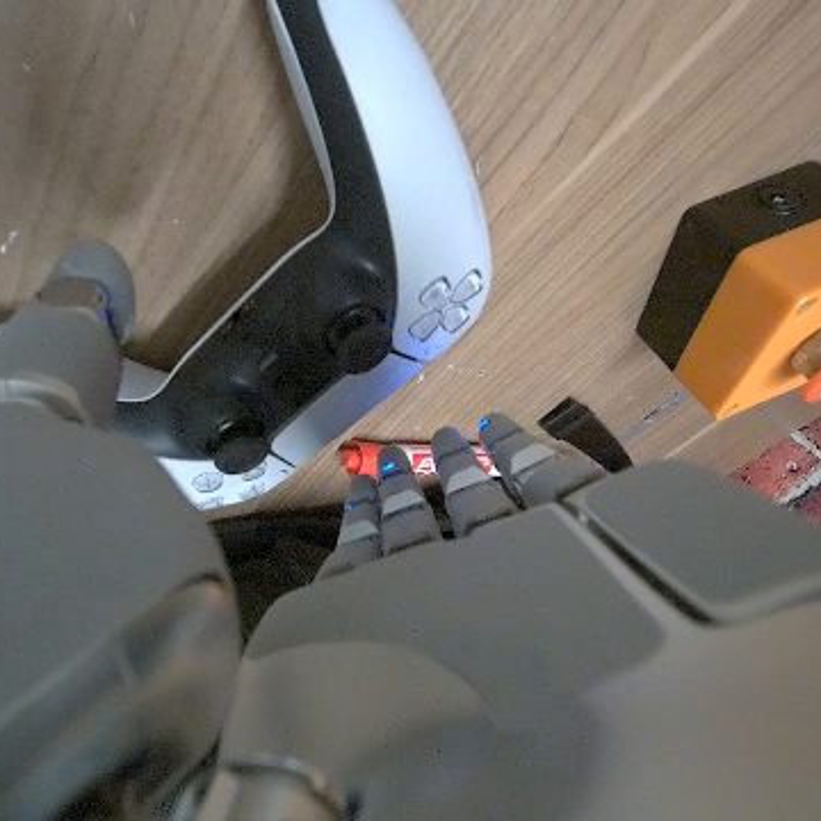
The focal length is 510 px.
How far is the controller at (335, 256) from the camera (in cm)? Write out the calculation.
Actual size ≈ 14.6 cm
Edge pixels: (239, 503), (418, 46)
Apparent size = √((418 - 239)² + (503 - 46)²) = 491 px
Distance = focal length × actual size / apparent size = 510 × 14.6 / 491 = 15.2 cm
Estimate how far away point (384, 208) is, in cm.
13.1
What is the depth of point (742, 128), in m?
0.210
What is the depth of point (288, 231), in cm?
17.5
